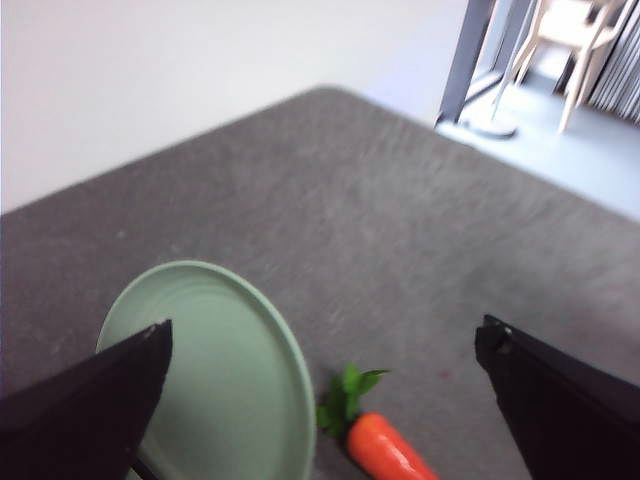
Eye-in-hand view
The straight-line distance between the gripper tips and the pale green plate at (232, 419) is 245 mm.
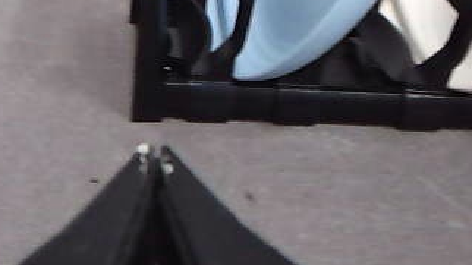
The straight-line distance between the gripper tips and the rack at (367, 81) is 276 mm.
